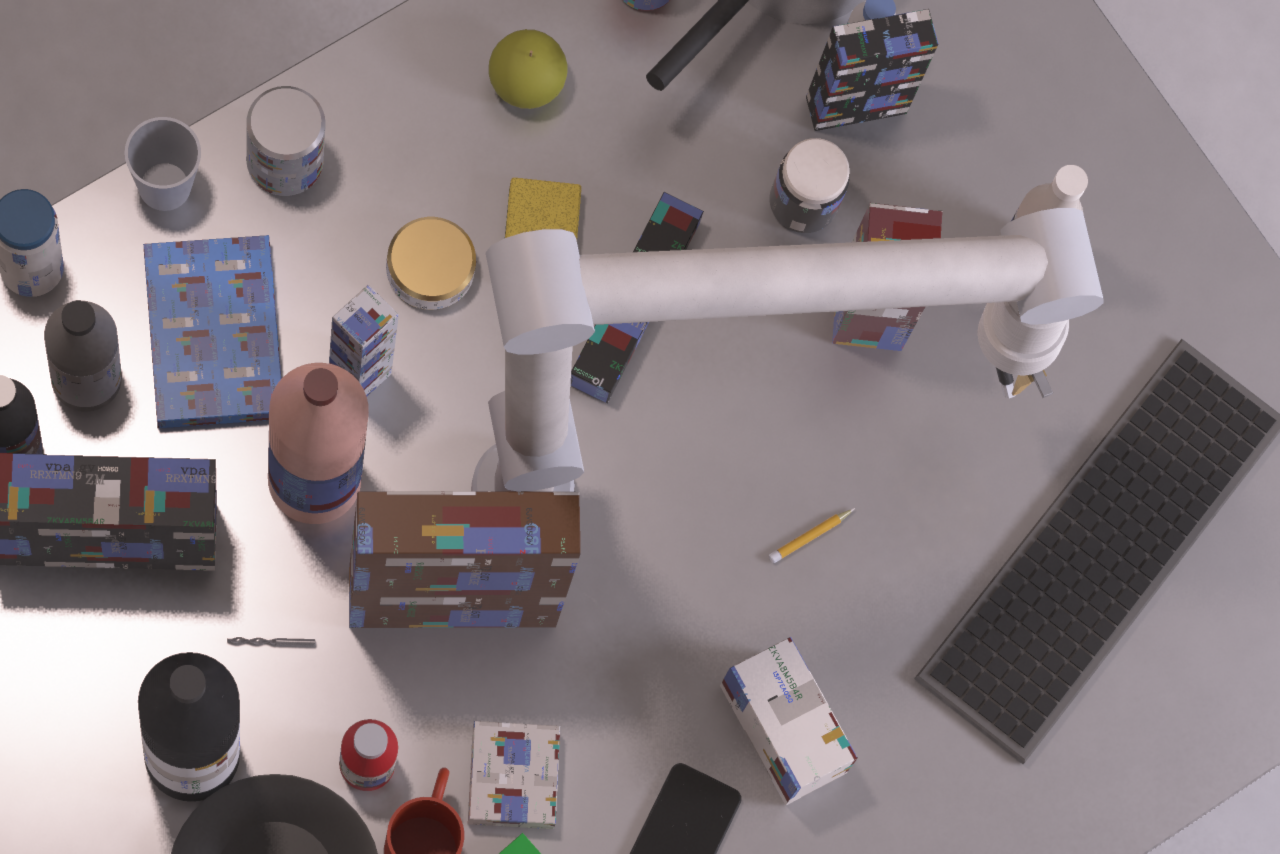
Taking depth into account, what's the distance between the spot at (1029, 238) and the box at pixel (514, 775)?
Around 0.72 metres
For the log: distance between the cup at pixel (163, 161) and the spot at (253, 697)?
Around 0.53 metres
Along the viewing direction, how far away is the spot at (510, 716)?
Around 3.67 metres
